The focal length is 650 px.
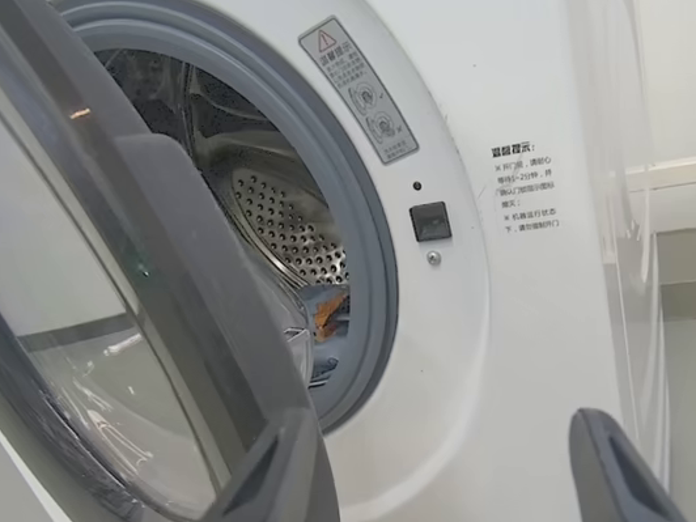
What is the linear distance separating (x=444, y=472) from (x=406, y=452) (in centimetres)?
3.7

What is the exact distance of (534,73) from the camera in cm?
28.7

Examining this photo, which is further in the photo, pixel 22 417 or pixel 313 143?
pixel 22 417

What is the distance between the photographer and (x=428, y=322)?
1.243 ft

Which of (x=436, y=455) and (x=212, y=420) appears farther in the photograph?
(x=436, y=455)

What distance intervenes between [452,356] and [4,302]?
33.2 cm

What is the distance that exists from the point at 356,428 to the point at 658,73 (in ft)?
2.412

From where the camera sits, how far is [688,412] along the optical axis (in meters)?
0.731

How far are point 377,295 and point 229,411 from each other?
196 millimetres

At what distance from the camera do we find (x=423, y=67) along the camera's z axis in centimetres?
30.7

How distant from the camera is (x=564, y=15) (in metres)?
0.276

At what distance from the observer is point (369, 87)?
1.107 feet

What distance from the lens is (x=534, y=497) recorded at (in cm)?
36.7

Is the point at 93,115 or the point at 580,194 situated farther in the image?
the point at 580,194

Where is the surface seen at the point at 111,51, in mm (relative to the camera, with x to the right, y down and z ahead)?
(-131, -117, 385)

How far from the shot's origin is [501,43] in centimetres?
28.8

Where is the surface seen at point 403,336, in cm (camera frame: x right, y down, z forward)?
(3.6, 4.7, 39.2)

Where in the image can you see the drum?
(278,219)
